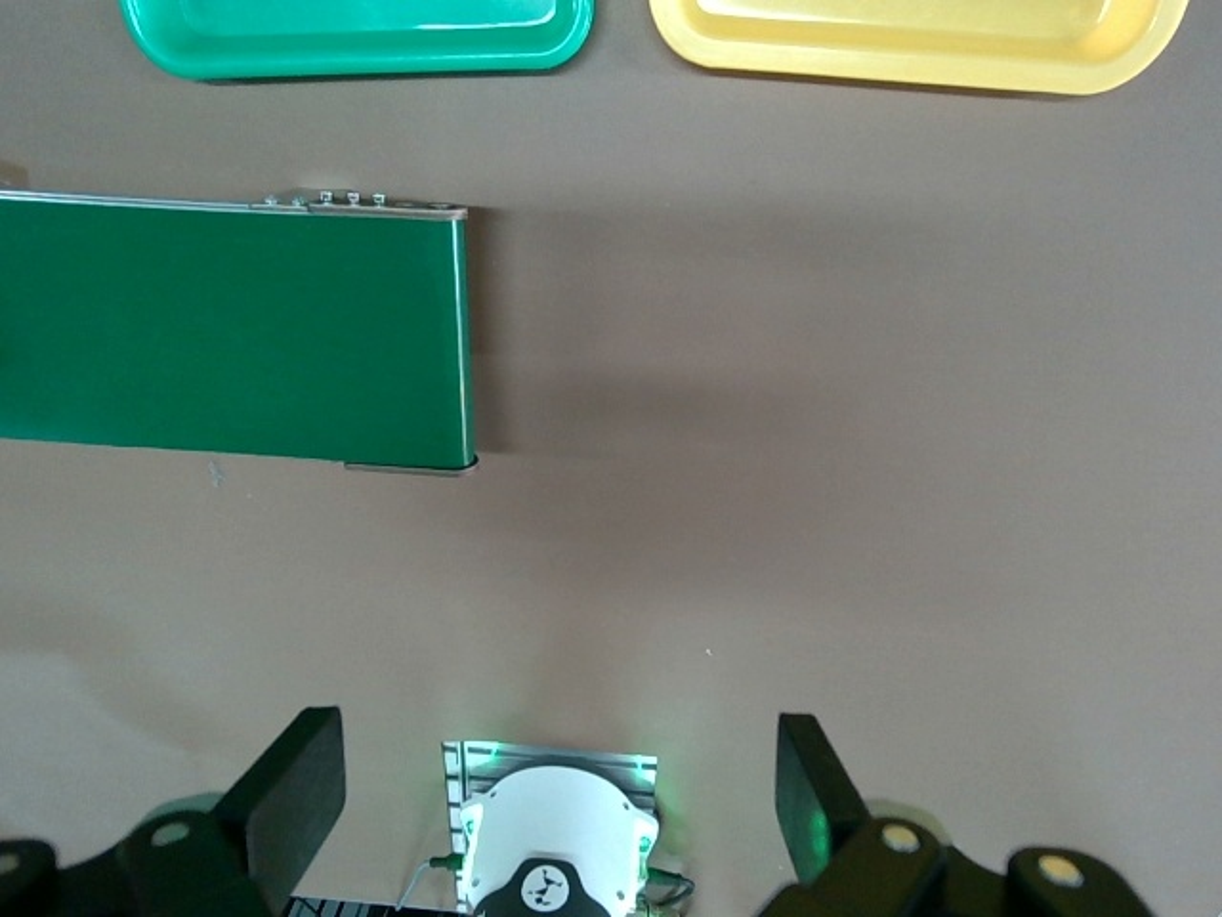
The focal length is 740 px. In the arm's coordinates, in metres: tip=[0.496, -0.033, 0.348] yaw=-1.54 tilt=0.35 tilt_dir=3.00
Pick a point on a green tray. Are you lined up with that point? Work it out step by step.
Green tray: at (201, 39)
Spot straight below the gripper: (626, 314)
Offset right in the picture ≈ -0.240 m
Offset up in the picture ≈ 0.159 m
Picture right, in the arm's axes = (cos(yaw), sin(yaw)) = (cos(-1.54), sin(-1.54)) = (0.031, -1.000)
Picture up, in the arm's axes = (-sin(yaw), cos(yaw)) = (1.000, 0.031)
Move = offset right × picture right + offset up × picture up = -0.240 × (0.031, -1.000) + 0.159 × (1.000, 0.031) = (0.152, 0.245) m
New position = tip + move = (0.496, -0.033) + (0.152, 0.245) = (0.648, 0.212) m
Distance to move = √(0.152² + 0.245²) = 0.288 m
Lined up (within 0.02 m)? 0.288 ≥ 0.02, so no
